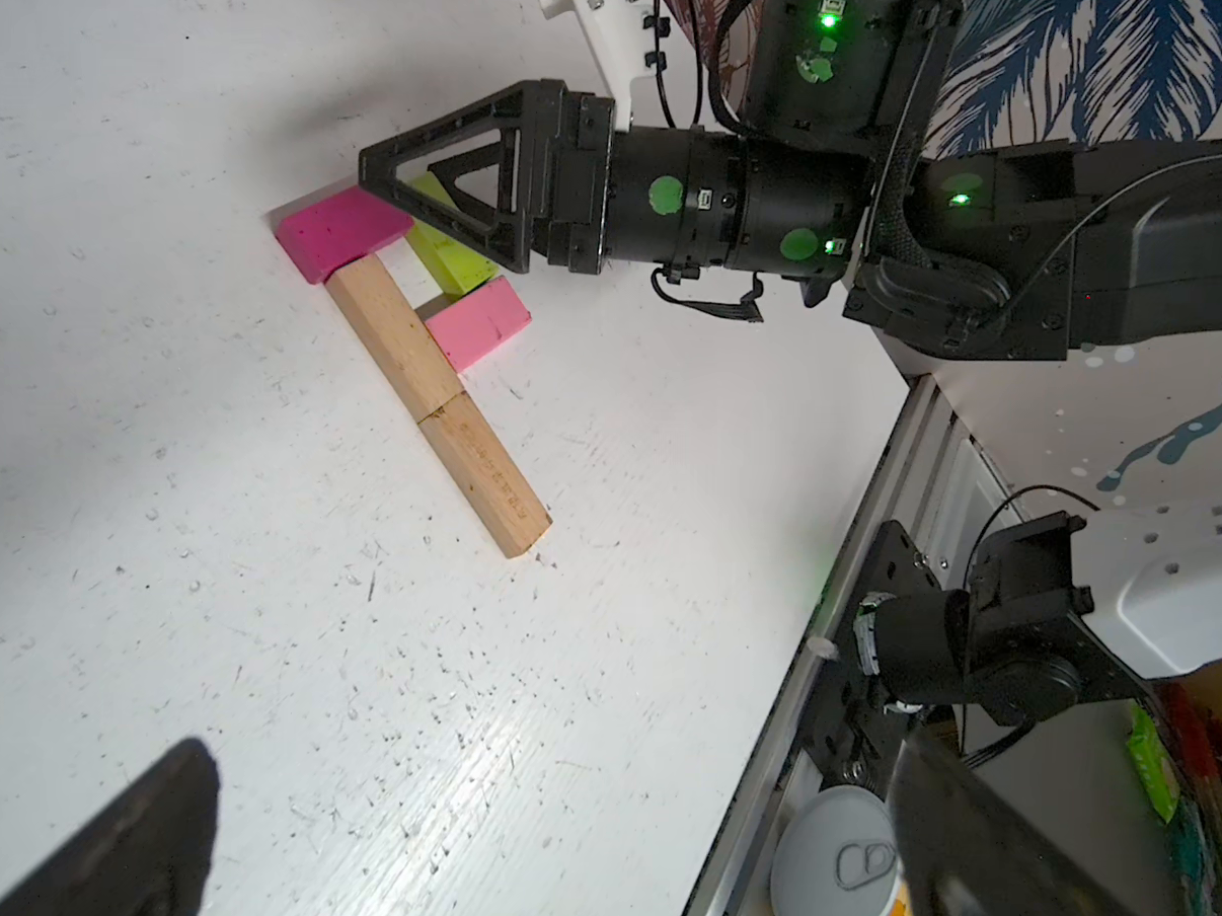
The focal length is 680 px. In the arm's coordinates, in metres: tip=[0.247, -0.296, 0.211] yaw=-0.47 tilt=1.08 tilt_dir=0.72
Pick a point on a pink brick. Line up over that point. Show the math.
Pink brick: at (484, 318)
Spot straight below the gripper: (227, 765)
Gap right in the picture ≈ 0.082 m
Gap up in the picture ≈ 0.191 m
Picture right, in the arm's axes = (cos(yaw), sin(yaw)) = (cos(-0.47), sin(-0.47)) = (0.892, -0.453)
Picture up, in the arm's axes = (-sin(yaw), cos(yaw)) = (0.453, 0.892)
Move = gap right · picture right + gap up · picture up = 0.082 · (0.892, -0.453) + 0.191 · (0.453, 0.892) = (0.160, 0.133) m
New position = tip + move = (0.247, -0.296) + (0.160, 0.133) = (0.407, -0.163) m
Length of the move = √(0.160² + 0.133²) = 0.208 m
Already lined up (within 0.02 m)? 0.208 ≥ 0.02, so no
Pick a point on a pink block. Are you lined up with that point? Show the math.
Pink block: at (349, 225)
Spot straight below the gripper: (227, 765)
Gap right in the picture ≈ 0.005 m
Gap up in the picture ≈ 0.211 m
Picture right, in the arm's axes = (cos(yaw), sin(yaw)) = (cos(-0.47), sin(-0.47)) = (0.892, -0.453)
Picture up, in the arm's axes = (-sin(yaw), cos(yaw)) = (0.453, 0.892)
Move = gap right · picture right + gap up · picture up = 0.005 · (0.892, -0.453) + 0.211 · (0.453, 0.892) = (0.100, 0.186) m
New position = tip + move = (0.247, -0.296) + (0.100, 0.186) = (0.347, -0.110) m
Length of the move = √(0.100² + 0.186²) = 0.211 m
Lined up (within 0.02 m)? 0.211 ≥ 0.02, so no
